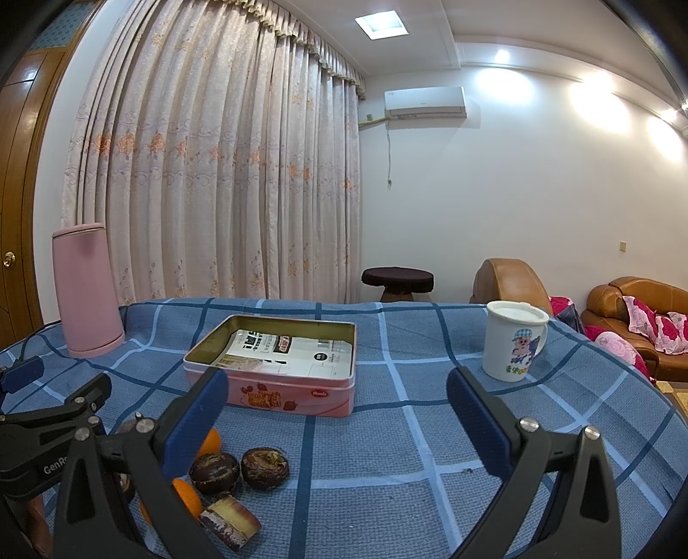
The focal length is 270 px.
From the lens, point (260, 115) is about 1.27 meters away.
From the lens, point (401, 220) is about 2.52 meters away.
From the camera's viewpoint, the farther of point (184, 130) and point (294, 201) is point (294, 201).
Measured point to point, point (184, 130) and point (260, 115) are 0.52 meters apart.
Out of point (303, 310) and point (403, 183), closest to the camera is point (303, 310).
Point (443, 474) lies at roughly 0.17 meters from the camera.
